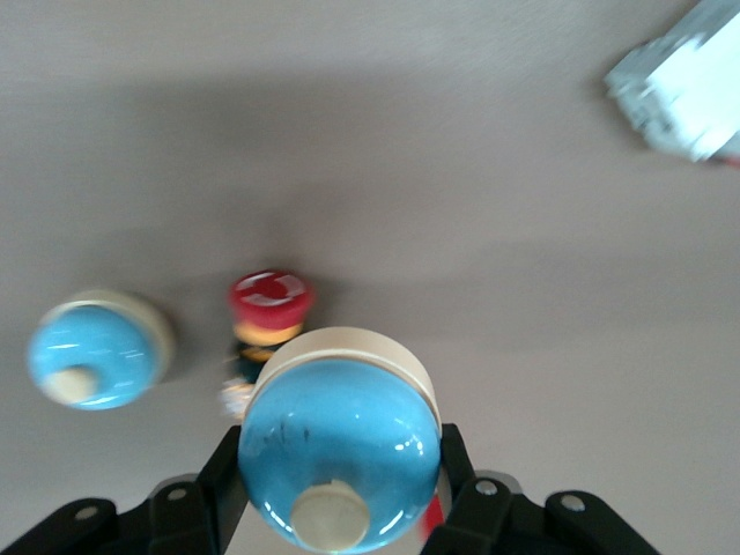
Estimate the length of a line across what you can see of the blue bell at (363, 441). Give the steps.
Actual span ~ 5.6 cm
Opposite edges: (239, 441), (439, 441)
Apparent span = 439 - 239 = 200 px
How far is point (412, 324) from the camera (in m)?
0.247
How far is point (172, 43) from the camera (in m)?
0.188
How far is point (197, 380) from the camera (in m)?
0.267
